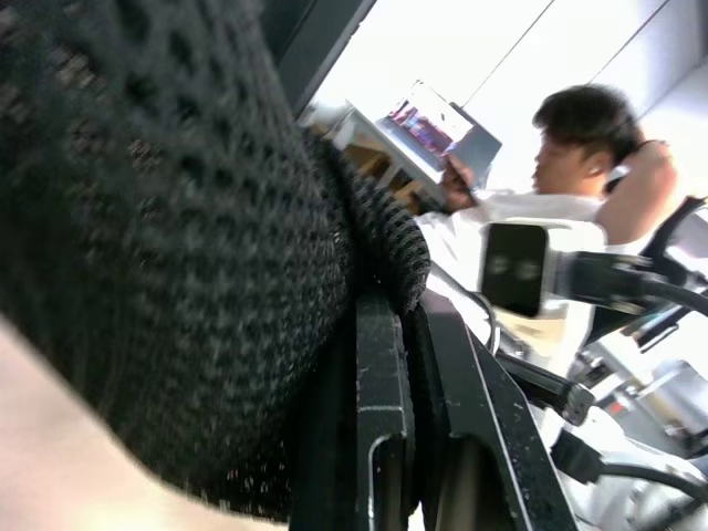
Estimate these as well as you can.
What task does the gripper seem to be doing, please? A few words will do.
Gripping a black mesh item
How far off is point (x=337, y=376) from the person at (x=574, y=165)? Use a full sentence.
The straight-line distance between the person at (x=574, y=165) and point (x=337, y=376) is 0.996 m.
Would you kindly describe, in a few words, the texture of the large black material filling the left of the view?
Mesh with small holes
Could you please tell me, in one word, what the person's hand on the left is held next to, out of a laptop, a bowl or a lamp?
Laptop
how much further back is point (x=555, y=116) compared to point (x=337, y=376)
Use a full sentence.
From the viewpoint, point (x=555, y=116) is farther than point (x=337, y=376) by approximately 0.851 m.
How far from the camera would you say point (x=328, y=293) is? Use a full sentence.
Point (x=328, y=293) is at a depth of 0.073 m.
